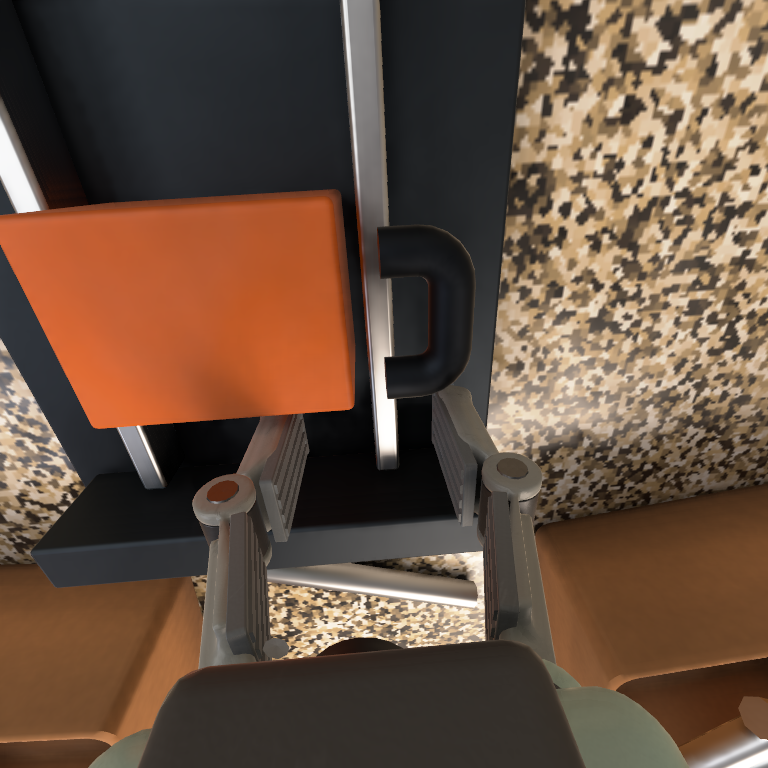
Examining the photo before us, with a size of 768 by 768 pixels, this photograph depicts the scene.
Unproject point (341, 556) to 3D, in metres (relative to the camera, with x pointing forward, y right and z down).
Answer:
(0.158, -0.017, 0.071)

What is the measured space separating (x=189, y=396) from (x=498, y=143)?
0.129m

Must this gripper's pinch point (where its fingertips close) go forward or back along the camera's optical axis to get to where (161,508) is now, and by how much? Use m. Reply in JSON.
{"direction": "forward", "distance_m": 0.028}

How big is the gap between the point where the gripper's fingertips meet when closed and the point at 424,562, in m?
0.171

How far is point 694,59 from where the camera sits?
0.141 meters

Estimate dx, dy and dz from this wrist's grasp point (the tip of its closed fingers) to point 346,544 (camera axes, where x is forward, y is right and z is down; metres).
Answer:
(0.019, -0.010, 0.045)

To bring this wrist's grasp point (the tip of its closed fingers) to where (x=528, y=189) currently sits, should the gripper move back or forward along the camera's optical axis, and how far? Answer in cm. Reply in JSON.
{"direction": "forward", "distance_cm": 2.4}

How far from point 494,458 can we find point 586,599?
162 millimetres

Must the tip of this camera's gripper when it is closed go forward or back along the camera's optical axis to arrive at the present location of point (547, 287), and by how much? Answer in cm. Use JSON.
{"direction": "forward", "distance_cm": 4.4}

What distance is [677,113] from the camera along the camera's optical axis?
14.9 centimetres

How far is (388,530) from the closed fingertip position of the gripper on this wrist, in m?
0.042

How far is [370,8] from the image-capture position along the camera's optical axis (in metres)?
0.096

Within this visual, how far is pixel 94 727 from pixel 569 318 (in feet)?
0.948

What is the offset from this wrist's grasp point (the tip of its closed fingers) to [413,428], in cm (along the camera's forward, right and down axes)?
(4.9, 1.9, 0.2)

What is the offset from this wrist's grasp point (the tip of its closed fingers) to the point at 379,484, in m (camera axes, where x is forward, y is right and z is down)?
(0.033, 0.003, 0.024)

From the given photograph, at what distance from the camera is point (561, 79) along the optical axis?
5.57 inches

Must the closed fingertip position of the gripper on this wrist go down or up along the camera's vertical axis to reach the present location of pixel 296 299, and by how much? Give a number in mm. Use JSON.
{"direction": "up", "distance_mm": 42}

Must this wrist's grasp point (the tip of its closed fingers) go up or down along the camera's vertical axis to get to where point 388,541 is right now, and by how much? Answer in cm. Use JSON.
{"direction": "down", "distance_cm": 4.4}

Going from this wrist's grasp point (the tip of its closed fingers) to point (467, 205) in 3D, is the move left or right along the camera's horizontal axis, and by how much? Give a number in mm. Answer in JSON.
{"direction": "right", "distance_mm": 35}

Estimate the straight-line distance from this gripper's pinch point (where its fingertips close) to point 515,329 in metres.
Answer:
0.099
